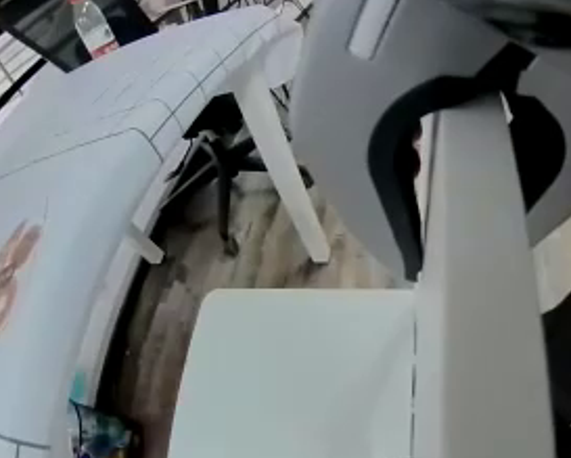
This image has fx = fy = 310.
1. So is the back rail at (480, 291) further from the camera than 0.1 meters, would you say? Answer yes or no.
no
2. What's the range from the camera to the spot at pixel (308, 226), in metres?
approx. 0.952 meters
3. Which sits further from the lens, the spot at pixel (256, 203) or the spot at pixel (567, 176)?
the spot at pixel (256, 203)
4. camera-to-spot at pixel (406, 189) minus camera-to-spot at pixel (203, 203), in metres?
approx. -1.363 meters
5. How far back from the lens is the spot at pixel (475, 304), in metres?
approx. 0.054 meters
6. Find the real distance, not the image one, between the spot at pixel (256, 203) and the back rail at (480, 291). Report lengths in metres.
approx. 1.305 meters
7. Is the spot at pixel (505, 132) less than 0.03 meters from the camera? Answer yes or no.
no
